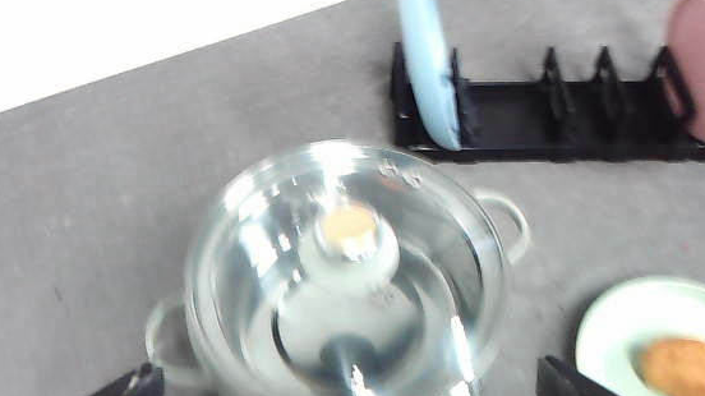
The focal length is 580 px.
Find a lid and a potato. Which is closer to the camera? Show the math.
Lid: pixel (345, 275), depth ≈ 39.7 cm
Potato: pixel (696, 373), depth ≈ 49.0 cm
Comparison: 39.7 < 49.0
Closer: lid
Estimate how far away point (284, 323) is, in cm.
51.8
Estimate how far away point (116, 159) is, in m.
0.68
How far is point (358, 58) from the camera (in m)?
0.78
